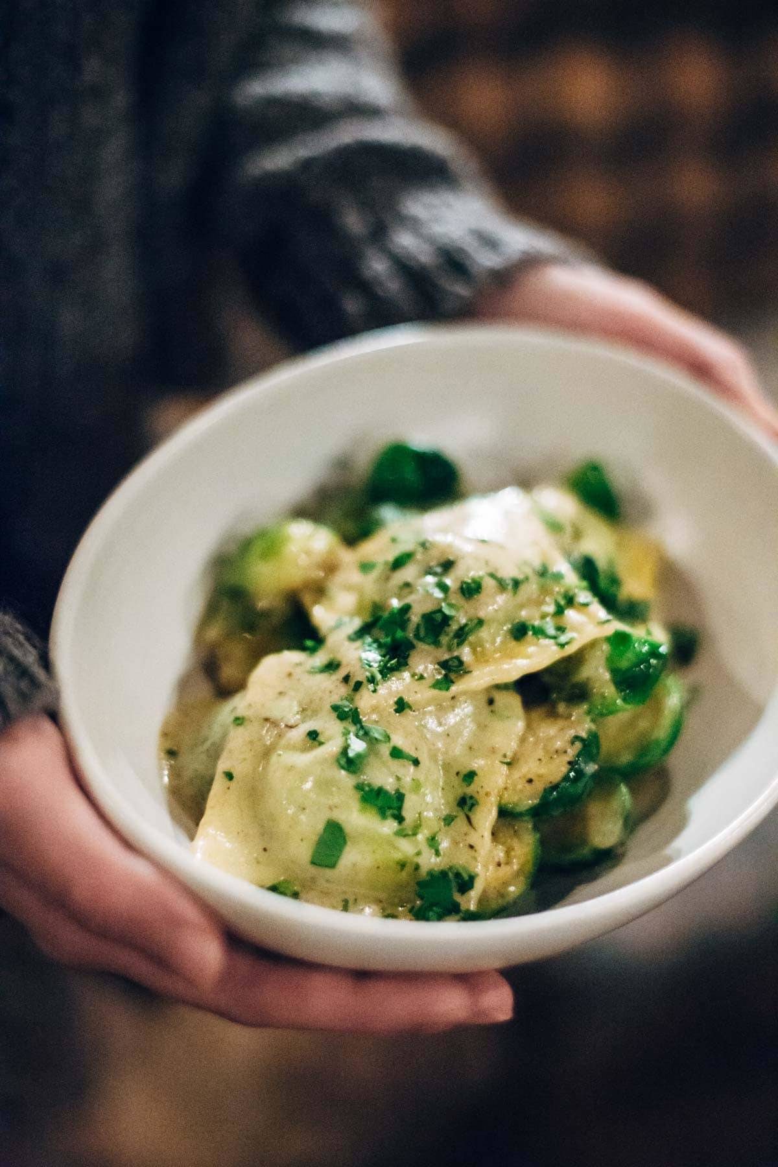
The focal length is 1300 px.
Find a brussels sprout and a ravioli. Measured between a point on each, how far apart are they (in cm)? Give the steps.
Brussels sprout: pixel (261, 598), depth: about 36.3 cm
Ravioli: pixel (357, 788), depth: about 30.0 cm
Difference across the image: about 5.1 cm
Depth difference = 36.3 - 30.0 = 6.3 cm
Total distance = sqrt(difference across the image^2 + depth difference^2) = sqrt(5.1^2 + 6.3^2) = 8.1 cm
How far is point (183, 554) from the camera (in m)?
0.370
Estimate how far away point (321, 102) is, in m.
0.461
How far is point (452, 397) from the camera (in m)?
0.408
